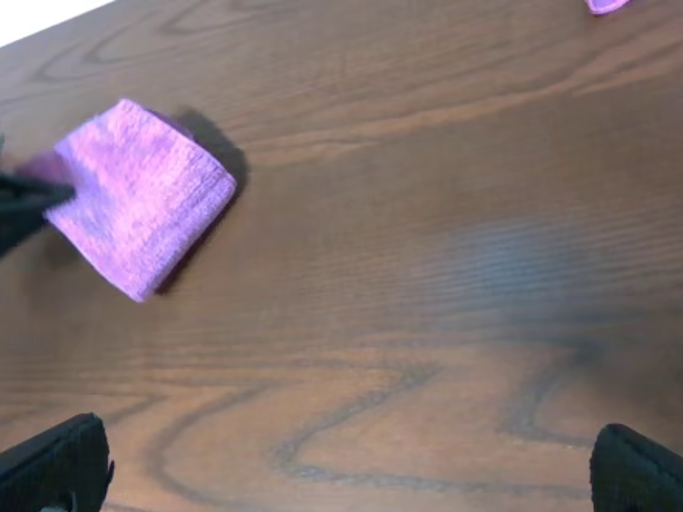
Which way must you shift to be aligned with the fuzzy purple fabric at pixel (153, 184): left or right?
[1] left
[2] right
[1] left
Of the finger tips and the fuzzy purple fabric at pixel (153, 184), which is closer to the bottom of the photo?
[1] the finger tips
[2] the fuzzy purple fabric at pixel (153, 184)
[1] the finger tips
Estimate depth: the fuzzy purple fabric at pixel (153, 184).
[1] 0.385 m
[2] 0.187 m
[1] 0.385 m
